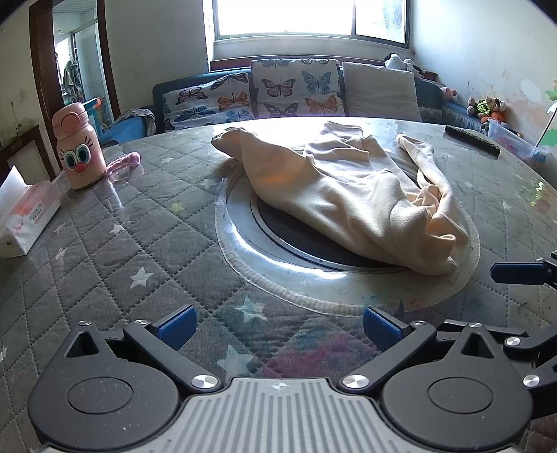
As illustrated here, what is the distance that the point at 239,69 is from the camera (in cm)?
153.0

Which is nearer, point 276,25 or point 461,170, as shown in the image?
point 461,170

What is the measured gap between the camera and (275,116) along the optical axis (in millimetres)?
1570

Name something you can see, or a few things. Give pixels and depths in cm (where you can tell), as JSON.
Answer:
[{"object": "black remote", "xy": [472, 141], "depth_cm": 48.2}, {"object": "tissue box", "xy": [24, 216]}, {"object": "quilted grey table", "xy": [121, 251], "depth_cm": 23.3}, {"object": "cream long-sleeved garment", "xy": [348, 195], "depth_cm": 25.6}, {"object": "pink cartoon bottle", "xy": [78, 150], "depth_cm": 30.8}]

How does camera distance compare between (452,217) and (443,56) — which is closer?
(452,217)

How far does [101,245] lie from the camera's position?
24.1 centimetres

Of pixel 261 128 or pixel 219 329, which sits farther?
pixel 261 128

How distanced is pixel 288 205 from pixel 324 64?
1705mm

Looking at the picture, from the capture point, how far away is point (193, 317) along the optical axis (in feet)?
0.423

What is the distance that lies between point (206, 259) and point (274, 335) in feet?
0.314

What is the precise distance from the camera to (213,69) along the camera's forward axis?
1.675m

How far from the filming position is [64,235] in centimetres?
26.0

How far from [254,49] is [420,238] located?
2551mm

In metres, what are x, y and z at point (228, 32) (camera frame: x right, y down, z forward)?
(-0.520, -2.105, 1.875)

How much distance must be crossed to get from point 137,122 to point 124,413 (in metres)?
1.695

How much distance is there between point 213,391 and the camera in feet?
0.188

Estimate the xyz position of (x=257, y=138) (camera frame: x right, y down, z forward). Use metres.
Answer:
(-0.028, -0.131, 0.299)

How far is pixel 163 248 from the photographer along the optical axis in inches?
9.20
